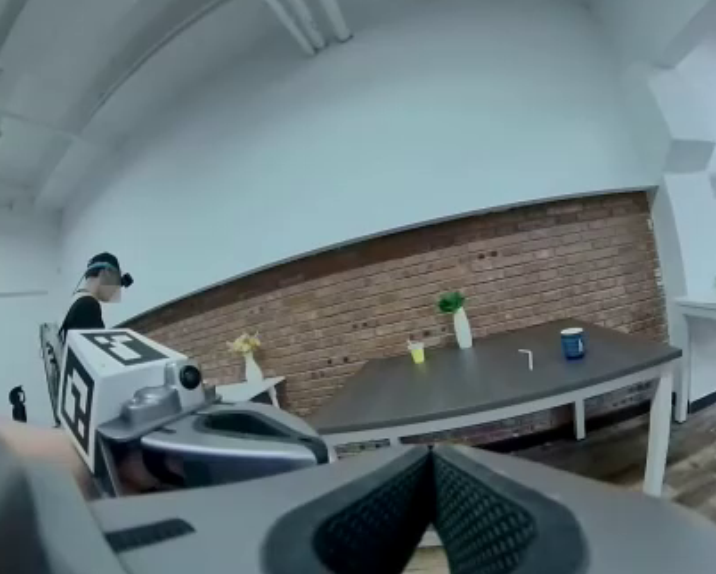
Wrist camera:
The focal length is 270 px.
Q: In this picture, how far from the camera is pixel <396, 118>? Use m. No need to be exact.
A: 1.40 m.
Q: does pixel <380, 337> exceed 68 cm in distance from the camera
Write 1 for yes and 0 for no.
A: 1
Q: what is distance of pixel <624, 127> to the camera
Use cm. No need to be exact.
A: 97 cm.
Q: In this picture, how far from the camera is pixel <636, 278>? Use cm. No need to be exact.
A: 104 cm.
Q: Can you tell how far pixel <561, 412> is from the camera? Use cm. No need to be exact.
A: 118 cm.
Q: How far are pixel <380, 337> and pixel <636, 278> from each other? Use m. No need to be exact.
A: 1.61 m.
